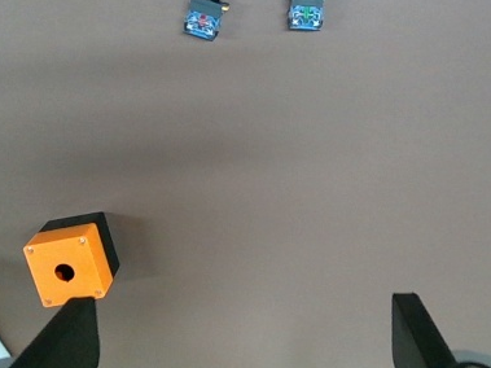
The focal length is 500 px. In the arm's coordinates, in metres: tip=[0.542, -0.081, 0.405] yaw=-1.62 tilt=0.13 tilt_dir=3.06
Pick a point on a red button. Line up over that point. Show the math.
Red button: at (207, 0)
Spot straight below the gripper: (265, 86)
Offset right in the image ~ -0.057 m
Offset up in the image ~ 0.094 m
Image right, in the arm's axes = (cos(yaw), sin(yaw)) = (cos(-1.62), sin(-1.62)) = (-0.049, -0.999)
Image up, in the arm's axes = (-sin(yaw), cos(yaw)) = (0.999, -0.049)
Move = offset right * image right + offset up * image up = -0.057 * (-0.049, -0.999) + 0.094 * (0.999, -0.049) = (0.097, 0.052) m
Target = tip + move = (0.542, -0.081) + (0.097, 0.052) = (0.639, -0.029) m
Distance to move = sqrt(0.097**2 + 0.052**2) = 0.110 m
Lined up before the move (within 0.02 m)? 0.110 >= 0.02, so no
